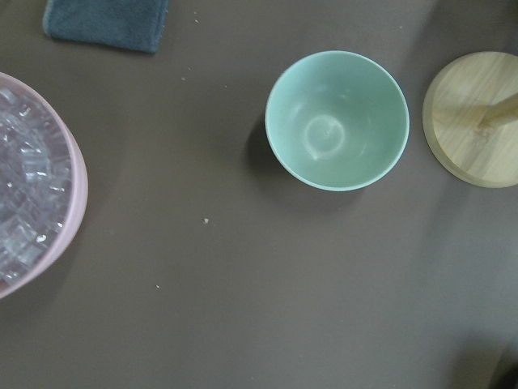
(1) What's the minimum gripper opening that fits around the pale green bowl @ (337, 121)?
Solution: Roughly 13.3 centimetres.
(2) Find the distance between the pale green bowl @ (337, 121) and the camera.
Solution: Somewhere near 39.6 centimetres.
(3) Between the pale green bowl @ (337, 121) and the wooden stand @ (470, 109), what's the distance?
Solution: About 14.3 centimetres, straight-line.
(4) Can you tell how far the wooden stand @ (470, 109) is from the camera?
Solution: Looks like 39.8 centimetres.
